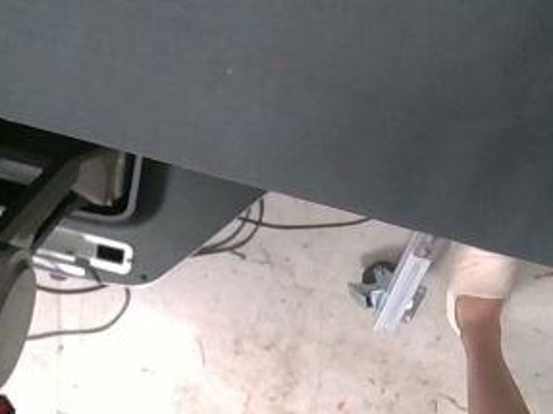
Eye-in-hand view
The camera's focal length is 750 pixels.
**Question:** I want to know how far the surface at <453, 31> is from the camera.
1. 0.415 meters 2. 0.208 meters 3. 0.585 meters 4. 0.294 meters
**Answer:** 2.

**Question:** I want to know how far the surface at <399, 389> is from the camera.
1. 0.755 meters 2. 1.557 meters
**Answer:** 2.

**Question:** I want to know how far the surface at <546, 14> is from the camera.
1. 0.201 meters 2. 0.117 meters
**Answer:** 1.

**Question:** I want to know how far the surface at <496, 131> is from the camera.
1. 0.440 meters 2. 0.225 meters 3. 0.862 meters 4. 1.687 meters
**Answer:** 2.

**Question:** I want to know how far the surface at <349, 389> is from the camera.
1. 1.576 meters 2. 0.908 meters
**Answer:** 1.

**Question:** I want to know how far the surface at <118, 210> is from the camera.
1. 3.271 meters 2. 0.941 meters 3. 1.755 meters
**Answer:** 2.

